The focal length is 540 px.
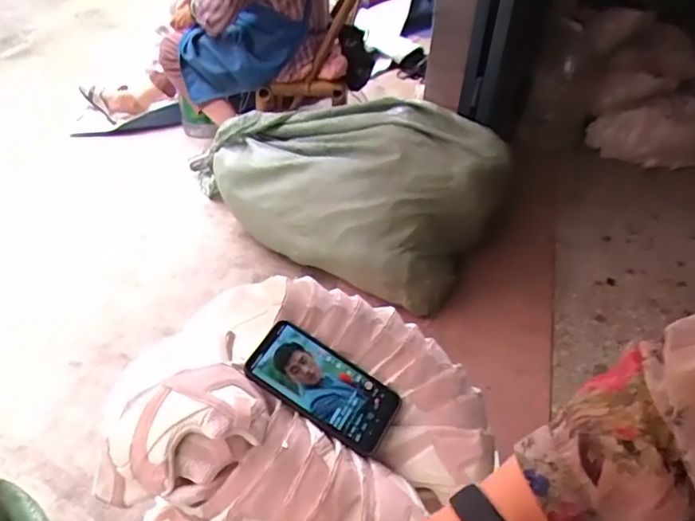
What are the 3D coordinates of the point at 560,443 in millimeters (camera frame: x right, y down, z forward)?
(132, 113, 337)

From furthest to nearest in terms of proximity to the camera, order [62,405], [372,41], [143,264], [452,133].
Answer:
1. [372,41]
2. [143,264]
3. [452,133]
4. [62,405]

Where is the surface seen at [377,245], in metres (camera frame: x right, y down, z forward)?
(0.065, -0.032, 1.181)

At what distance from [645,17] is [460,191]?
1.656 m

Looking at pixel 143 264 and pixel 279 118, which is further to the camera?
pixel 143 264

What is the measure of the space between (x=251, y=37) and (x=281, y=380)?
4.428ft

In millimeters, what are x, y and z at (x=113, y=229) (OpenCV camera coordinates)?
(-750, -98, 1748)

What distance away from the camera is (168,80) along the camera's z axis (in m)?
1.832

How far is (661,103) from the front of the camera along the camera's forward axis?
194.0cm

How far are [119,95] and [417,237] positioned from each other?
4.612 feet

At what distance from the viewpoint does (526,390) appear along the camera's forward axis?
114.2cm

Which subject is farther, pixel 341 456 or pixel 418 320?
pixel 418 320

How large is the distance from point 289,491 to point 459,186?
0.846 meters

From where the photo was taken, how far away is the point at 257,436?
52.0 centimetres

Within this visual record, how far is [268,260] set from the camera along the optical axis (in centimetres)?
144.2

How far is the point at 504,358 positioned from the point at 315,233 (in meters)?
0.493

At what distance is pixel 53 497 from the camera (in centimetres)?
93.8

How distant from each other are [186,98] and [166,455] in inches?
59.89

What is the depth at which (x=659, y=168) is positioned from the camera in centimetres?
180.5

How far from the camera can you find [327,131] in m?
1.356

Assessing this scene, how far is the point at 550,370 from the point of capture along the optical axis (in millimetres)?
1166

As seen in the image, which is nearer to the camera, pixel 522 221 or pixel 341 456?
pixel 341 456

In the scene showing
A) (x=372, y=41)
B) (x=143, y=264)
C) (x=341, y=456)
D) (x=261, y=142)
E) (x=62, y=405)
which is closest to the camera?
(x=341, y=456)
